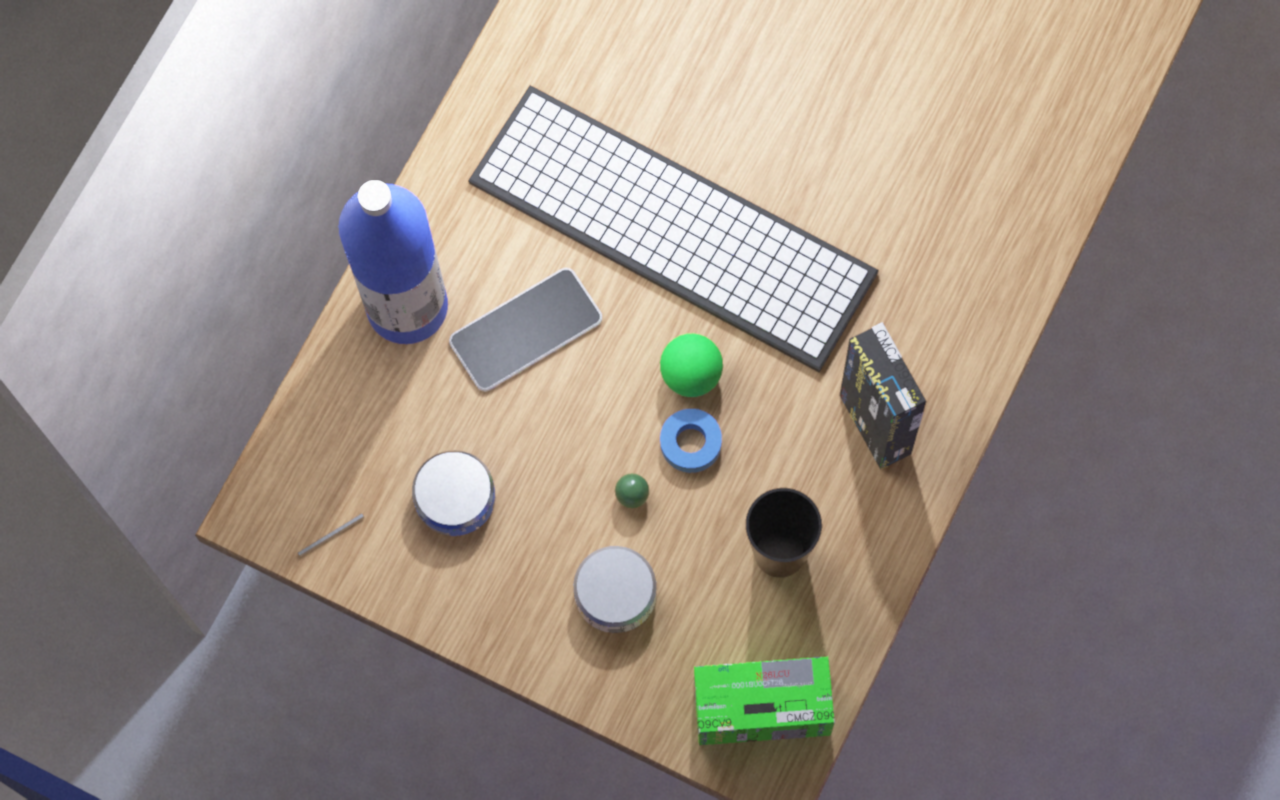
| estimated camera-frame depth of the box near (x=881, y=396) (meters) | 2.59 |
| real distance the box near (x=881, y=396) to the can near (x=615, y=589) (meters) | 0.34 |
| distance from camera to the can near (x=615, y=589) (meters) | 2.69 |
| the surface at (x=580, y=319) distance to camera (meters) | 2.80 |
